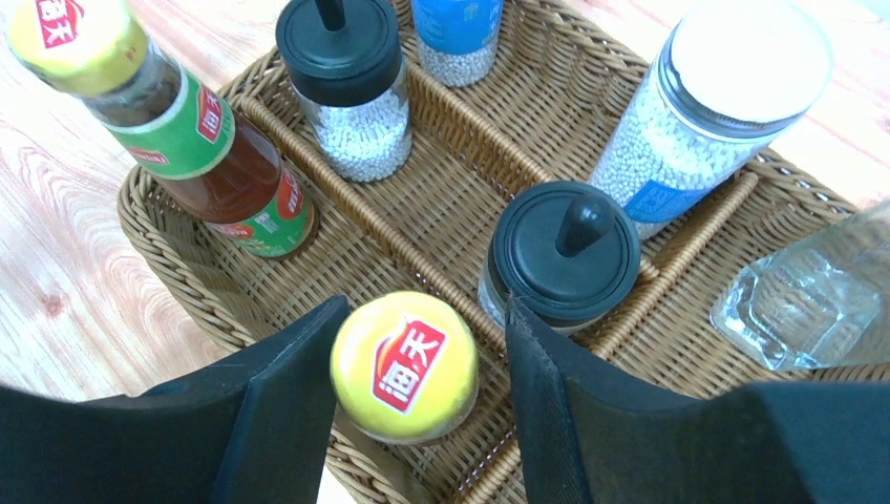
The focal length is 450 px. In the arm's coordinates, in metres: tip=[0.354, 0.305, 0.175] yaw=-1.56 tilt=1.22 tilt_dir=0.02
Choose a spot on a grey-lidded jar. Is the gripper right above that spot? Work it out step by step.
Grey-lidded jar: at (560, 263)
Going straight down, the gripper lands at: (422, 308)
Offset right in the picture ≈ 0.055 m
Offset up in the picture ≈ 0.026 m
Picture right, in the arm's axes = (cos(yaw), sin(yaw)) = (cos(-1.56), sin(-1.56)) = (0.011, -1.000)
Picture up, in the arm's axes = (-sin(yaw), cos(yaw)) = (1.000, 0.011)
Move = offset right × picture right + offset up × picture up = 0.055 × (0.011, -1.000) + 0.026 × (1.000, 0.011) = (0.027, -0.055) m
Target = tip + move = (0.354, 0.305) + (0.027, -0.055) = (0.381, 0.250) m
Length of the move = √(0.027² + (-0.055)²) = 0.061 m
Lined up (within 0.02 m)? 0.061 ≥ 0.02, so no
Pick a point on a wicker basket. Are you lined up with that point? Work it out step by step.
Wicker basket: at (387, 244)
Going straight down, the gripper lands at: (422, 308)
Offset right in the picture ≈ -0.025 m
Offset up in the picture ≈ 0.058 m
Picture right, in the arm's axes = (cos(yaw), sin(yaw)) = (cos(-1.56), sin(-1.56)) = (0.011, -1.000)
Picture up, in the arm's axes = (-sin(yaw), cos(yaw)) = (1.000, 0.011)
Move = offset right × picture right + offset up × picture up = -0.025 × (0.011, -1.000) + 0.058 × (1.000, 0.011) = (0.058, 0.026) m
Target = tip + move = (0.354, 0.305) + (0.058, 0.026) = (0.412, 0.331) m
Length of the move = √(0.058² + 0.026²) = 0.064 m
Lined up (within 0.02 m)? 0.064 ≥ 0.02, so no
